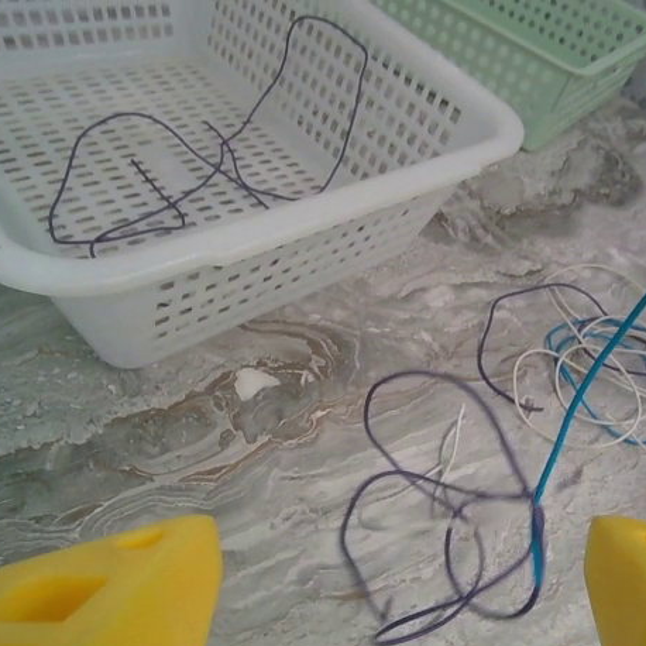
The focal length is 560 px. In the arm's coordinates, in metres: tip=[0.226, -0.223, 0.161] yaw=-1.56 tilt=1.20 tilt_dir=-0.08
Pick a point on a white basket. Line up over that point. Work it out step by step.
White basket: at (31, 71)
Going straight down, the gripper lands: below the image
Offset right in the image ≈ -0.238 m
Offset up in the image ≈ 0.359 m
Image right, in the arm's axes = (cos(yaw), sin(yaw)) = (cos(-1.56), sin(-1.56)) = (0.011, -1.000)
Image up, in the arm's axes = (-sin(yaw), cos(yaw)) = (1.000, 0.011)
Move = offset right * image right + offset up * image up = -0.238 * (0.011, -1.000) + 0.359 * (1.000, 0.011) = (0.356, 0.242) m
New position = tip + move = (0.226, -0.223) + (0.356, 0.242) = (0.582, 0.019) m
Distance to move = sqrt(0.356^2 + 0.242^2) = 0.430 m
Lined up already (within 0.02 m)? 0.430 >= 0.02, so no
